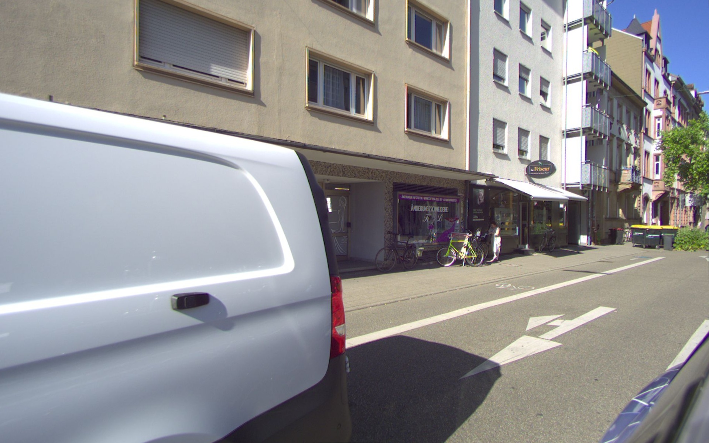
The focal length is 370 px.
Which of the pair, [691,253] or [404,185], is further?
[691,253]

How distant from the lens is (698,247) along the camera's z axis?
20989 millimetres

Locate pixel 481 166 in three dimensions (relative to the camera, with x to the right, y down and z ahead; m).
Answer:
(5.11, -1.89, 14.24)

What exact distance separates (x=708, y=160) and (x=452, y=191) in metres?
19.1

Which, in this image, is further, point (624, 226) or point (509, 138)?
point (624, 226)

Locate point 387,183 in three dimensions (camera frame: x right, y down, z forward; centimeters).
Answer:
(114, -97, 1097)

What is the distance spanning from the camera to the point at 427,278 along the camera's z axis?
31.0 feet

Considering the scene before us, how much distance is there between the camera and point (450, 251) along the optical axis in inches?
494

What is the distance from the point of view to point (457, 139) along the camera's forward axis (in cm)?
1325

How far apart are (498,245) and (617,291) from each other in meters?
5.59

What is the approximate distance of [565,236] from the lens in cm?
1965

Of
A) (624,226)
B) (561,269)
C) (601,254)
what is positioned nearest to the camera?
(561,269)

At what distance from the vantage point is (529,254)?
1581 centimetres

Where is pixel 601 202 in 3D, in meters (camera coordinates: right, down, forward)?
(16.67, -0.93, 24.27)

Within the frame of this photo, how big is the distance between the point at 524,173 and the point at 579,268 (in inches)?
228

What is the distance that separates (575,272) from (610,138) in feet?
60.4

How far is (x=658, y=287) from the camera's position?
8564 millimetres

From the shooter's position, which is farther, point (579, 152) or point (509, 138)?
point (579, 152)

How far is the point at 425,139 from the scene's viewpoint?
1208 centimetres

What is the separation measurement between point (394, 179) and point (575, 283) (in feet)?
17.7

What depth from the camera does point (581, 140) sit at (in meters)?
19.0

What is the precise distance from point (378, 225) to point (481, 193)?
540 cm

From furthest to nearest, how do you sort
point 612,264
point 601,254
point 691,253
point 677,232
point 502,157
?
point 677,232 → point 691,253 → point 601,254 → point 502,157 → point 612,264
